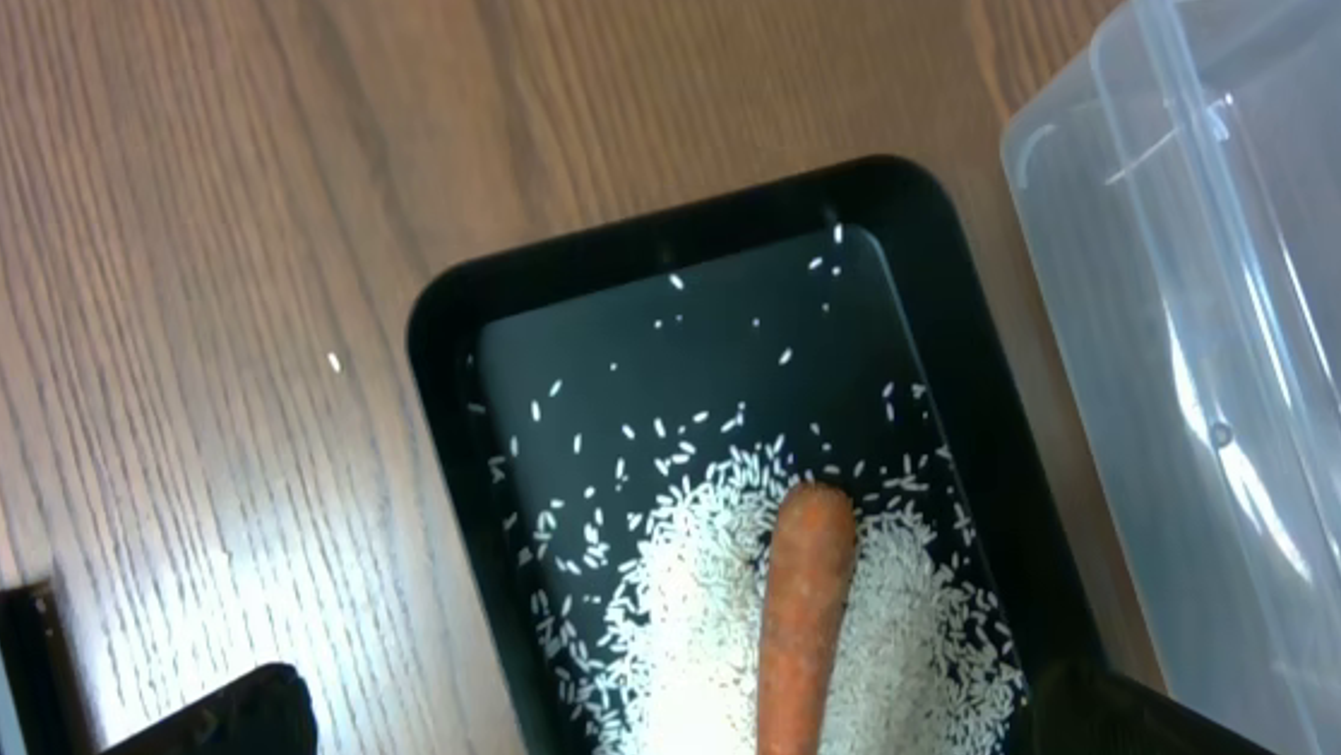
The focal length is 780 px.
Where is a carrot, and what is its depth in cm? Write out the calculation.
Location: (801, 643)
Endpoints: (758, 666), (829, 675)
Span in pixels = √((829 - 758)² + (675 - 666)²) = 72 px
Physical span ≈ 2.4 cm
Distance = focal length × physical span / span in pixels = 780 × 2.4 / 72 = 26.0 cm
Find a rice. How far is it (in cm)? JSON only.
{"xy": [688, 693], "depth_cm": 27.4}
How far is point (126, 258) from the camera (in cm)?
26.7
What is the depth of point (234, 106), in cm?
27.6
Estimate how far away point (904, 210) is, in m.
0.279
